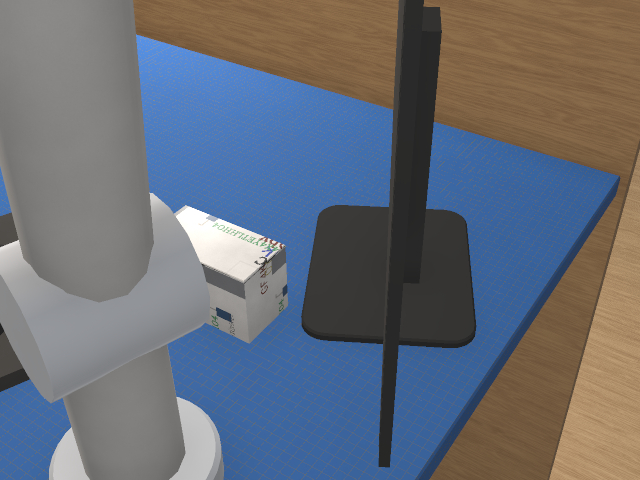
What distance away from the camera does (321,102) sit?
114.8 cm

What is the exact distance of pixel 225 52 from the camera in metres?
1.26

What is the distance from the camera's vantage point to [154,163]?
1.02 metres

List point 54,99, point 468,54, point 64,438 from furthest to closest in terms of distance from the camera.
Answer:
point 468,54 > point 64,438 > point 54,99

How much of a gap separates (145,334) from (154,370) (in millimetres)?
50

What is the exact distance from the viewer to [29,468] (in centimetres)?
63.9

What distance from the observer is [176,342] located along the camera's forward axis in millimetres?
753

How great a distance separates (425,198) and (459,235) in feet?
0.47

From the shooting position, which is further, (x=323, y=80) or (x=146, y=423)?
(x=323, y=80)

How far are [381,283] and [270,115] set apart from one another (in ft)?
1.33

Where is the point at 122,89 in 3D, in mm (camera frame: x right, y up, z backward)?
(-96, 73, -381)

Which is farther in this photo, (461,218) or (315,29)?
(315,29)

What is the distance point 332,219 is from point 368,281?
116 millimetres

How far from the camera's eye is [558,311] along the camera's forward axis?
3.760 feet

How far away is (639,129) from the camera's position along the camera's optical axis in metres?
0.94

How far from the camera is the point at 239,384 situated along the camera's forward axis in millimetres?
710

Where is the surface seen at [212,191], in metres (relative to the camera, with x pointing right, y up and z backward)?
(-0.132, 0.060, -0.962)
